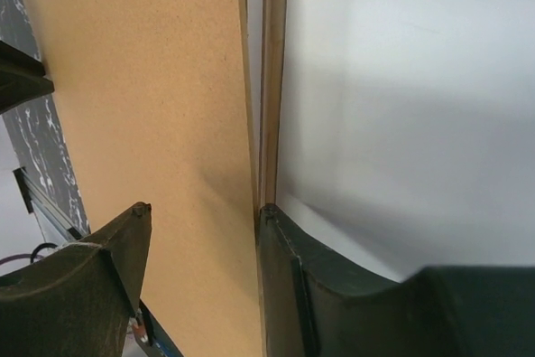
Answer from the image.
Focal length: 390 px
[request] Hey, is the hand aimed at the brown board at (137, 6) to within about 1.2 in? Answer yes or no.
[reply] no
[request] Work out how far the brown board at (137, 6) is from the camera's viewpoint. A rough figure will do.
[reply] 7 in
